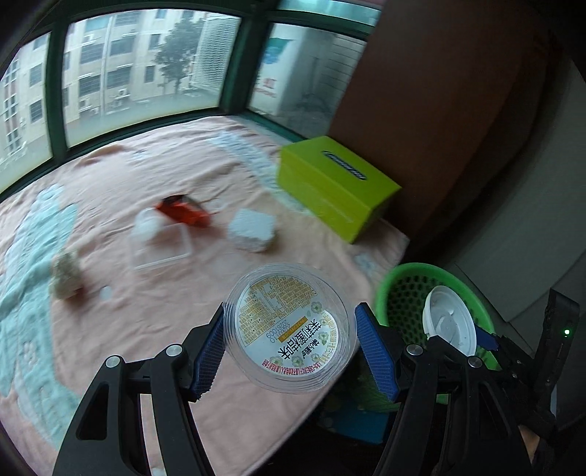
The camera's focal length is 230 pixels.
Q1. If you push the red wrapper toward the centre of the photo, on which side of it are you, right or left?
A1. Left.

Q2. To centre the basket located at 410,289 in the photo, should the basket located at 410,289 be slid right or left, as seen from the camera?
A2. Left.

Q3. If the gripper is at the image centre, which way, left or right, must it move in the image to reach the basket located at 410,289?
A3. Right.

